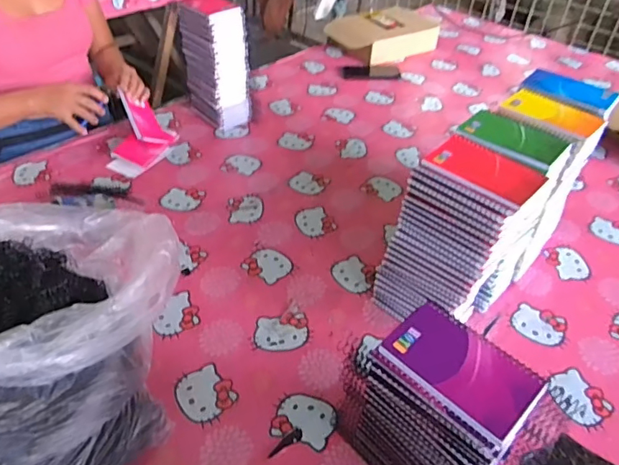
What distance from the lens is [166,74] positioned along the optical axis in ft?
8.122

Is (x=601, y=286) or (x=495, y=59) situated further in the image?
(x=495, y=59)

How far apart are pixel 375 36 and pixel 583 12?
786 mm

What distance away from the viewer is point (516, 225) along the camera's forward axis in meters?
0.716

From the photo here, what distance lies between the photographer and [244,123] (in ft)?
4.029

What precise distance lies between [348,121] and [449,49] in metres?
0.652

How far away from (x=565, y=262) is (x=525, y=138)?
34.8 centimetres

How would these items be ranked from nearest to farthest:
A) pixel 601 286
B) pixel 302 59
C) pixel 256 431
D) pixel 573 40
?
pixel 256 431 → pixel 601 286 → pixel 302 59 → pixel 573 40

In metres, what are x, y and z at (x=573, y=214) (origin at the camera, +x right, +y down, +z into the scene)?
(0.545, -0.037, 1.025)

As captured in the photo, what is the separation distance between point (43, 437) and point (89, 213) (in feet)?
1.065

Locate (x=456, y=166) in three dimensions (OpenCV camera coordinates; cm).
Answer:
(18.1, -8.1, 61.3)

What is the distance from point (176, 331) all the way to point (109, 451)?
21.7 cm

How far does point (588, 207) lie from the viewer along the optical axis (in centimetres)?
104.3

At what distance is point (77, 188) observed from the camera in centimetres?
103.4

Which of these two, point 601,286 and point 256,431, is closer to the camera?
point 256,431

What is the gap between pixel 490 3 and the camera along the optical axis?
1906mm

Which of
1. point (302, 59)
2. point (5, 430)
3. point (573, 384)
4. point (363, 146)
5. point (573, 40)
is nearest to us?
point (5, 430)

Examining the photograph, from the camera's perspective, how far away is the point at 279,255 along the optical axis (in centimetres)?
89.1

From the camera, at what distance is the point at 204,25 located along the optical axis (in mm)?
1067

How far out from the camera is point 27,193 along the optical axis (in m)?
1.004

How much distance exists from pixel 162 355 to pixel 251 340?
0.430 feet

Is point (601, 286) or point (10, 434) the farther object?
point (601, 286)

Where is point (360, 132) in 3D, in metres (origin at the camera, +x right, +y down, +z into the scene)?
(0.125, -0.247, 1.230)
